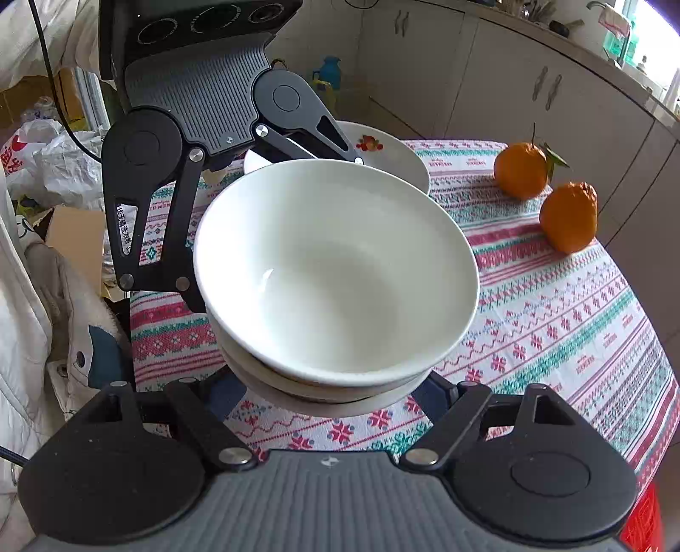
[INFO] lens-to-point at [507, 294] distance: 27.6 cm
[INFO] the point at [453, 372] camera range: 22.7 cm
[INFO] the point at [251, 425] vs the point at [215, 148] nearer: the point at [215, 148]
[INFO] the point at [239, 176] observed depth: 33.6 cm
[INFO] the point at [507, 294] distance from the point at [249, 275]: 25.3 cm
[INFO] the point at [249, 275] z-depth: 13.4 cm
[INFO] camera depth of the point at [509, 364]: 23.3 cm
